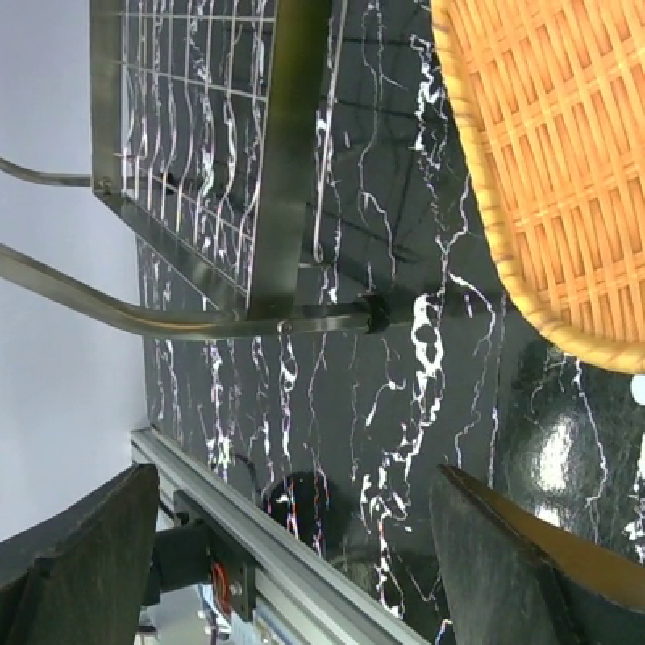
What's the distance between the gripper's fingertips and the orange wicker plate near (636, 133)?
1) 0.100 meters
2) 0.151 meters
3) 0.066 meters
2)
